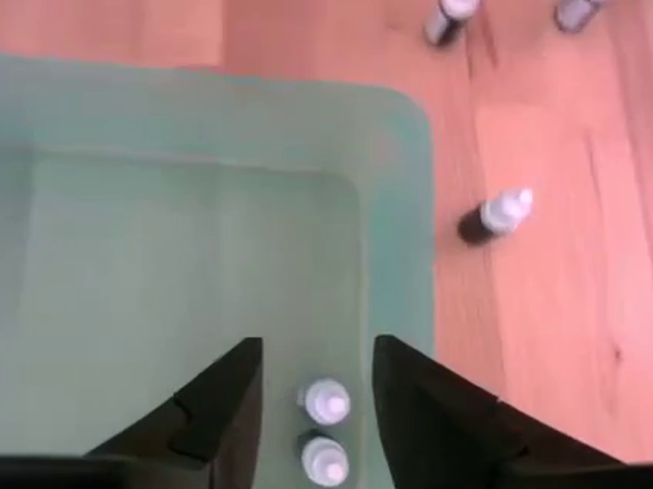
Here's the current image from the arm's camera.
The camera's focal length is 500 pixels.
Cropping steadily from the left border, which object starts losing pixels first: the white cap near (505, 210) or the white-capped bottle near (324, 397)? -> the white-capped bottle
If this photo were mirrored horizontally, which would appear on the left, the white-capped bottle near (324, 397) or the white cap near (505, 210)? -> the white cap
